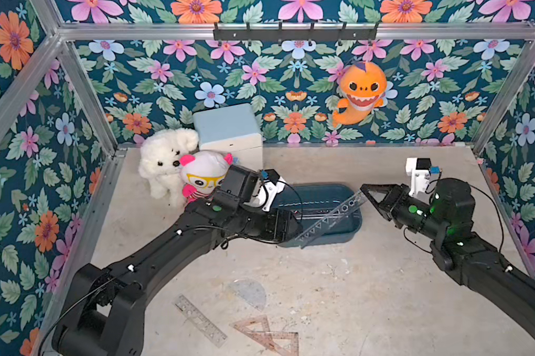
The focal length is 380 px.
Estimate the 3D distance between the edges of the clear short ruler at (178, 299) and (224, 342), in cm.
15.0
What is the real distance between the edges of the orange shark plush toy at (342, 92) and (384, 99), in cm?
11.2
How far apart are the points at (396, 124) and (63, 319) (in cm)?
104.3
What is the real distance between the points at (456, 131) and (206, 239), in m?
0.972
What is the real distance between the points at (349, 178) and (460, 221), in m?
0.517
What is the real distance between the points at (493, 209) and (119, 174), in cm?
109.8
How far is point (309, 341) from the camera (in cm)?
85.2
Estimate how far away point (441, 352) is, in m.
0.838
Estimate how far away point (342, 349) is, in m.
0.841
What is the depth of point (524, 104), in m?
1.053
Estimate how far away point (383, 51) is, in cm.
102.0
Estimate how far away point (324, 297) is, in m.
0.919
